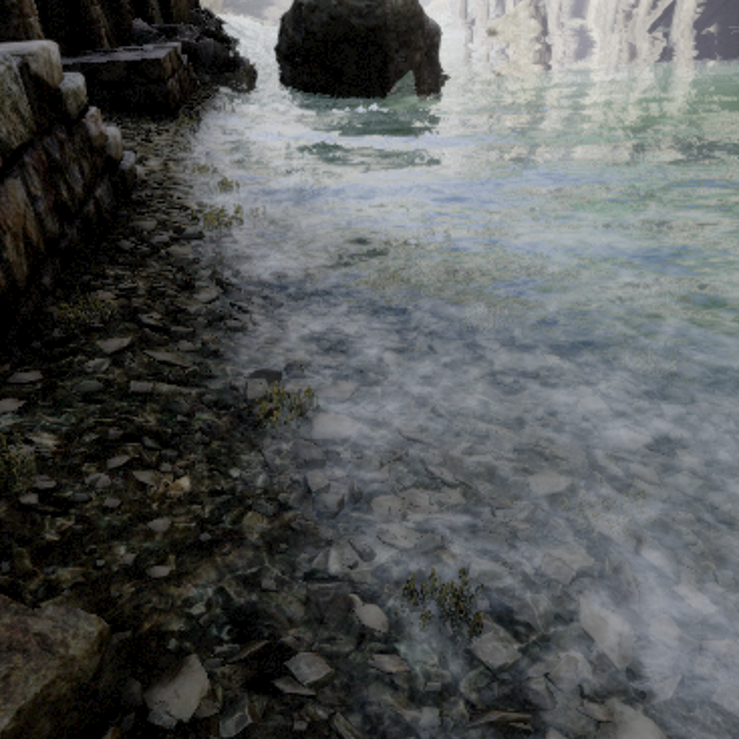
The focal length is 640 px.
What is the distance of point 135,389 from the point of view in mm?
3452

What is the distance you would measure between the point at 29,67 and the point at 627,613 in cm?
540

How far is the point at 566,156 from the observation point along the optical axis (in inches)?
514

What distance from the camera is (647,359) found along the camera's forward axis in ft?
16.2

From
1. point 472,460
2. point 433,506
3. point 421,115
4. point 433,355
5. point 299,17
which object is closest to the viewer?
point 433,506

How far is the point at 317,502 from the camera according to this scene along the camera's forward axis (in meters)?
2.78

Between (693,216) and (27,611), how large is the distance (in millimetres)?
9508

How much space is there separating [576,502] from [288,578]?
1513 mm

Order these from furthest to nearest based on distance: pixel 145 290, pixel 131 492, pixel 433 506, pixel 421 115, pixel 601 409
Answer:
pixel 421 115 > pixel 145 290 > pixel 601 409 > pixel 433 506 > pixel 131 492

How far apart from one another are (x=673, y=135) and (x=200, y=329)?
13115 millimetres

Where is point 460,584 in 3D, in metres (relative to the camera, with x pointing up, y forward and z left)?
(-0.86, 2.47, -0.36)

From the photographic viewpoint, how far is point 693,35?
26090mm

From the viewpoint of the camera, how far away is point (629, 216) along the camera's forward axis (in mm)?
9233

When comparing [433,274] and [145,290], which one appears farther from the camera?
[433,274]

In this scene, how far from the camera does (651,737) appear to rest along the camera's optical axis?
190 centimetres

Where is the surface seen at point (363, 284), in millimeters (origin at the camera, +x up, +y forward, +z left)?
(694, 5838, 72)

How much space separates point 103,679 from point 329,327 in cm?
333

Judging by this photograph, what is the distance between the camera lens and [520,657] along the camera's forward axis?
217 centimetres

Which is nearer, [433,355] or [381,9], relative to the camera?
[433,355]

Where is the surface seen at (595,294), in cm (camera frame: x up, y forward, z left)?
(64, 637, -208)

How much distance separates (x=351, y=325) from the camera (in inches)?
193

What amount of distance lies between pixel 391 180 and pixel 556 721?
10077 millimetres

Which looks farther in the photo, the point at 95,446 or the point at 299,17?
the point at 299,17
